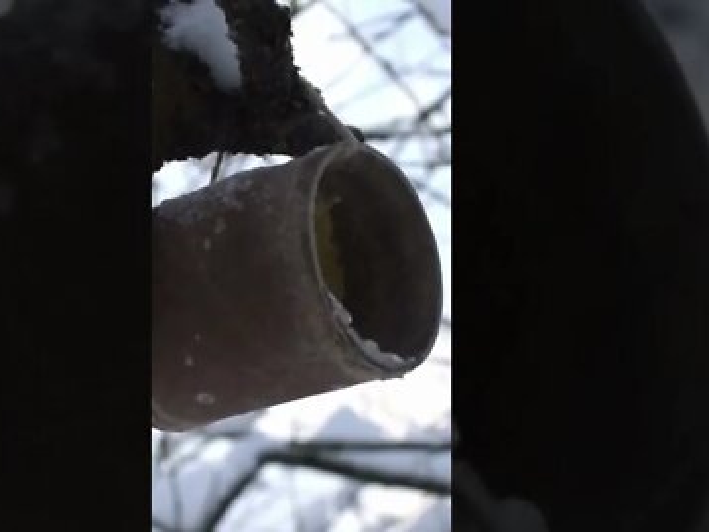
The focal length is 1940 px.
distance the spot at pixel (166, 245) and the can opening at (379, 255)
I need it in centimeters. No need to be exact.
about 11 cm
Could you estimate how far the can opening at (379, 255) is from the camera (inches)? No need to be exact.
about 35 in
